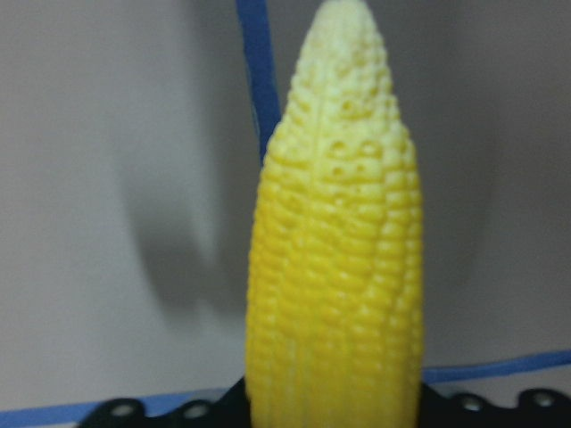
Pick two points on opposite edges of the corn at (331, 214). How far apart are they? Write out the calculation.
True span ≈ 4.1 cm
Edges: (255, 214), (421, 214)
Span in pixels = 421 - 255 = 166 px
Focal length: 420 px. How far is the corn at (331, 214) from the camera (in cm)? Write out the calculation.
Depth = focal length · true span / span in pixels = 420 · 4.1 / 166 = 10.4 cm
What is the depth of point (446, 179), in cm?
16.3
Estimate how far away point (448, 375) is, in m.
0.19
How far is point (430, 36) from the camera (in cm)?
14.6
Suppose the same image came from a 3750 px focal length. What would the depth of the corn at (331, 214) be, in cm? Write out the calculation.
Depth = focal length · true span / span in pixels = 3750 · 4.1 / 166 = 92.6 cm
